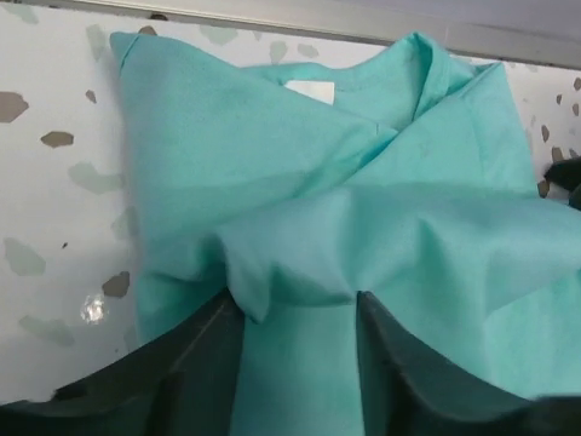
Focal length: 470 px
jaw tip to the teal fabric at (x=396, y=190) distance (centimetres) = 8
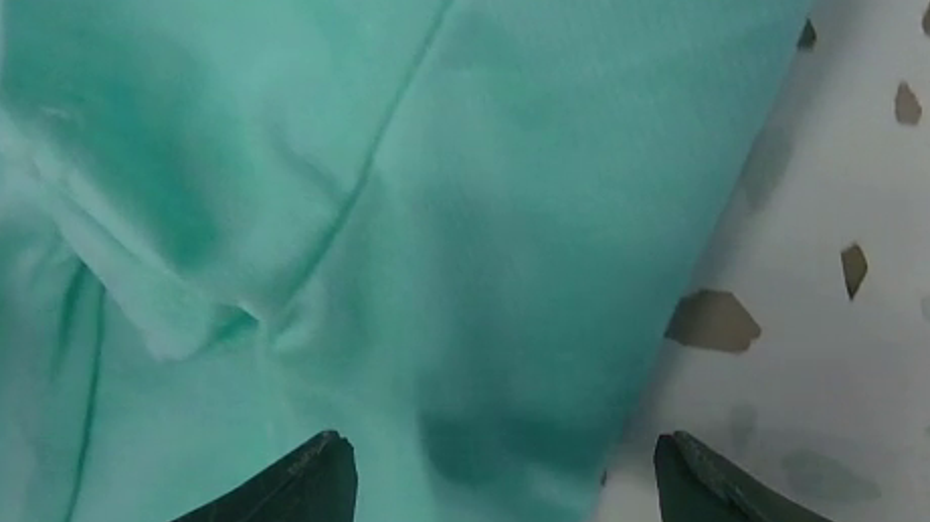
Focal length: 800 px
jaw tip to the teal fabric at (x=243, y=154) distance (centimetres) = 8
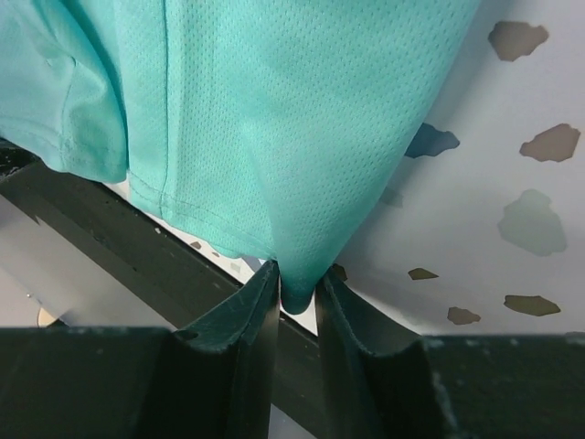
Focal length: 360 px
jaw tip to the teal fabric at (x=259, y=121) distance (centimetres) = 6
